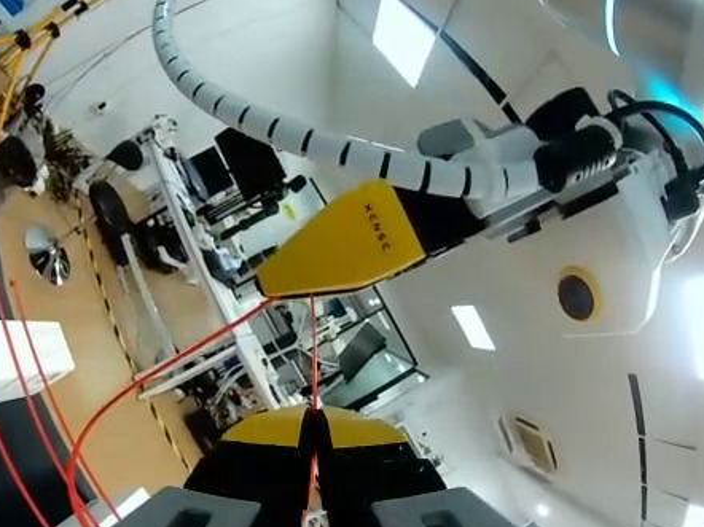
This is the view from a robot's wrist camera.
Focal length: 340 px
<question>Does the camera see the surface at <504, 282> at a greater distance than the surface at <215, 437>?
[a] Yes [b] No</question>
<answer>[a] Yes</answer>
<question>distance camera the surface at <478, 312>
[a] 5.45 metres [b] 3.34 metres</question>
<answer>[b] 3.34 metres</answer>
<question>Verify: the surface at <526, 354> has smaller depth from the camera than the surface at <263, 155>.
[a] Yes [b] No</question>
<answer>[b] No</answer>
<question>Is the surface at <510, 331> less than 1 metre out from the lens?
[a] No [b] Yes</question>
<answer>[a] No</answer>
